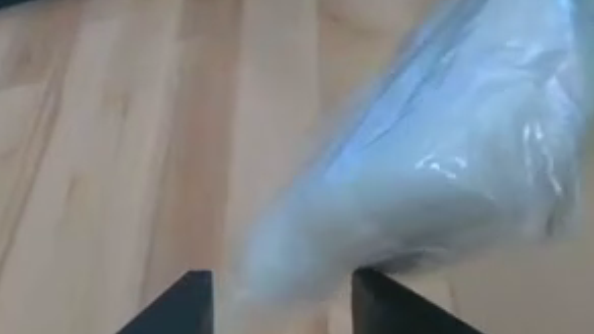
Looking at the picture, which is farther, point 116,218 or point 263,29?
point 263,29

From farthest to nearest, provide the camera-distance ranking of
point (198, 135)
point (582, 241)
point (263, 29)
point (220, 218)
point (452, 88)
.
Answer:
point (263, 29), point (198, 135), point (220, 218), point (582, 241), point (452, 88)

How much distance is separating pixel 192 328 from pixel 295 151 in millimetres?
230

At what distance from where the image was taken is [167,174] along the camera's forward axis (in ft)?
1.047

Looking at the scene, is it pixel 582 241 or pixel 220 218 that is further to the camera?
pixel 220 218

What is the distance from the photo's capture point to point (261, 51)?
36.7cm

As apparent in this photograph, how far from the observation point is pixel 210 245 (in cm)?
28.2

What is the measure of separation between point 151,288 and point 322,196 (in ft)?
0.619

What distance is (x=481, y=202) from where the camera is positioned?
9.3cm

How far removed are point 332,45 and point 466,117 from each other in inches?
10.43

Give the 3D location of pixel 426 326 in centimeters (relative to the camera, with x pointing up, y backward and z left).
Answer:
(-2.0, -8.4, -1.6)

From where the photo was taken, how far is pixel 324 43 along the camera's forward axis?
35.7 cm

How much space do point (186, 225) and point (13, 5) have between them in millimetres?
304

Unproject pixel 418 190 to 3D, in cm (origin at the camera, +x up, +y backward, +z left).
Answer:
(-0.3, -9.4, -1.7)

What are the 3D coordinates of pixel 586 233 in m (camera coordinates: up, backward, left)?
(-0.024, -0.243, -0.102)

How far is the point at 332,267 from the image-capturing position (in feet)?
0.353

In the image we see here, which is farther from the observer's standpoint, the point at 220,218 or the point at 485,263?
the point at 220,218

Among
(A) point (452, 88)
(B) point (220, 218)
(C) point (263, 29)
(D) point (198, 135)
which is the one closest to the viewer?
(A) point (452, 88)

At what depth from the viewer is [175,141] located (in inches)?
13.15

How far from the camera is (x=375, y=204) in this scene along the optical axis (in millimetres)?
98

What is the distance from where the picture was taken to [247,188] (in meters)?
0.299

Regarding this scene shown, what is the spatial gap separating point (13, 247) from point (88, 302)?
0.064 m
